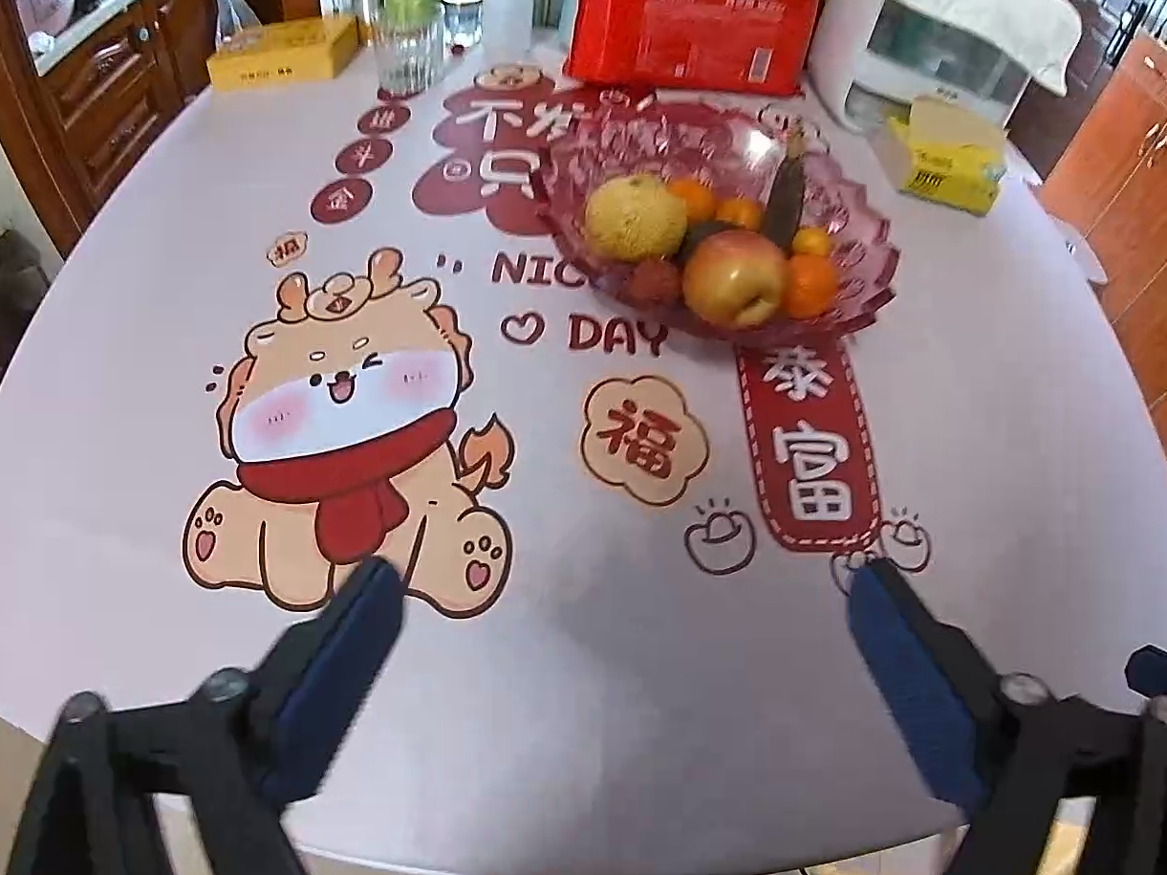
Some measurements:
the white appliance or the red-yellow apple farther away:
the white appliance
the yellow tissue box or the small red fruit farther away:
the yellow tissue box
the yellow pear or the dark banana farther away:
the dark banana
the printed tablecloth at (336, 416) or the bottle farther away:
the bottle
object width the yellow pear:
7 centimetres
